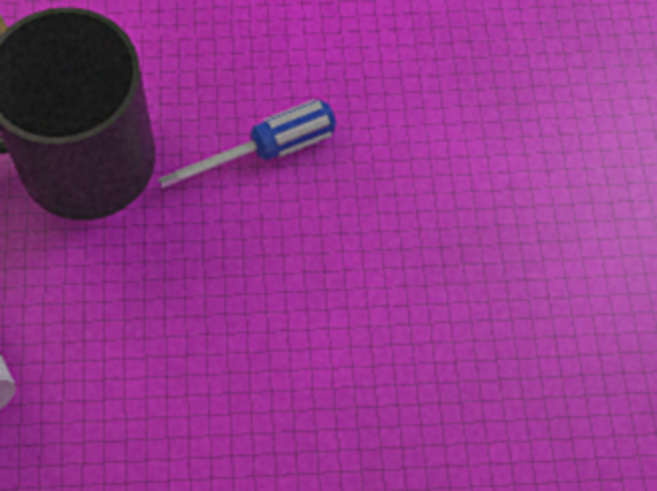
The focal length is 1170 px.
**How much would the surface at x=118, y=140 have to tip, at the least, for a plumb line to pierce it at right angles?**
90°

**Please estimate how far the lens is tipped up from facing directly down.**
22°

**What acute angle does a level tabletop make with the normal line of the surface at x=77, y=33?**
0°

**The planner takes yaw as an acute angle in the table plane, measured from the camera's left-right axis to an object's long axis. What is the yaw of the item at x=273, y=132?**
25°

